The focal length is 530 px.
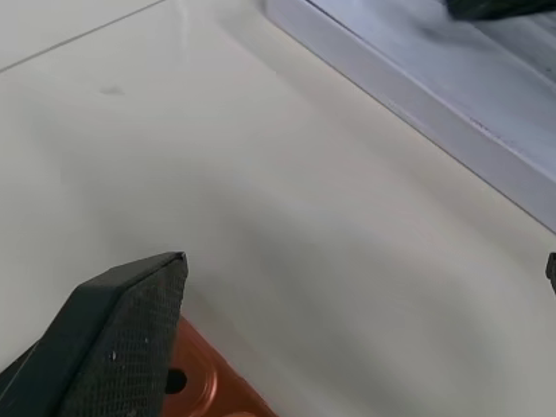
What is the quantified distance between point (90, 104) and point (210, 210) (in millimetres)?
73

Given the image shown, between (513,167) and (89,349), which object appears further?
(513,167)

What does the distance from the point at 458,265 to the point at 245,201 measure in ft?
0.25

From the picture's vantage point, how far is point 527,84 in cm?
22.8

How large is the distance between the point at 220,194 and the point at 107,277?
0.11 meters

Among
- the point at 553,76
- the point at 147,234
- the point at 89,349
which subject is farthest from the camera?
the point at 553,76

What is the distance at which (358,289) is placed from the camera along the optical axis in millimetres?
168

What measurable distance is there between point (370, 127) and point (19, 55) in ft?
0.50

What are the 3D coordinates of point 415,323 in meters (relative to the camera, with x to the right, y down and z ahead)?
(0.042, 0.036, 0.160)

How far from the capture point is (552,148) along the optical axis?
0.21m

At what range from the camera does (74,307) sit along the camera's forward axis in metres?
0.07

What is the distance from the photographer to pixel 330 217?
0.19 meters

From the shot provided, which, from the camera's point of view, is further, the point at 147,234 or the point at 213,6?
the point at 213,6

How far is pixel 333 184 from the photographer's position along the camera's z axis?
0.20 m

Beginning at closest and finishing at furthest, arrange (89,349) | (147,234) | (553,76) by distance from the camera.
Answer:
(89,349), (147,234), (553,76)

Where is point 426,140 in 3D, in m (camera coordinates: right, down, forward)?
(0.059, -0.027, 0.210)

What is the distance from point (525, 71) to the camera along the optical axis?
23.3 cm

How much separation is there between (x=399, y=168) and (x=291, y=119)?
4.8 cm

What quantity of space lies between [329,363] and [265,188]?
0.227 ft

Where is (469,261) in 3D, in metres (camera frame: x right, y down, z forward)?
(0.065, 0.018, 0.177)

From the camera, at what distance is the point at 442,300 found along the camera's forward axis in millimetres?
166

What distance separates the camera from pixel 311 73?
0.764 feet

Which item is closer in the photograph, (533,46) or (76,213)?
(76,213)
